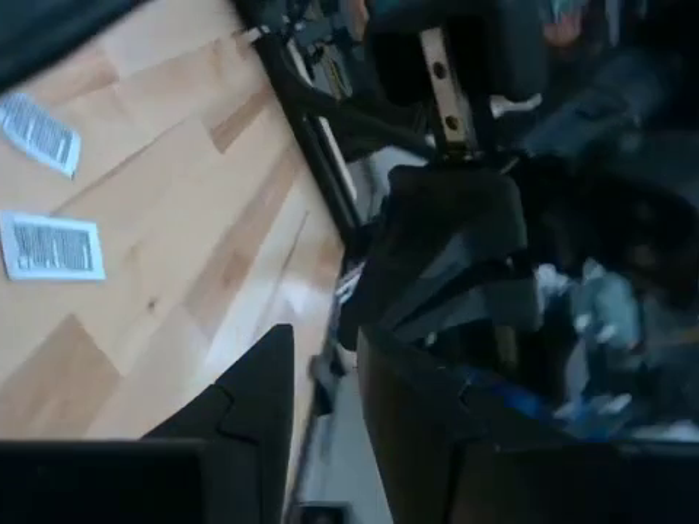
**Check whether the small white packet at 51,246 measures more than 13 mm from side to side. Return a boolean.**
True

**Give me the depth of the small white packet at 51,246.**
Roughly 233 mm from the viewpoint.

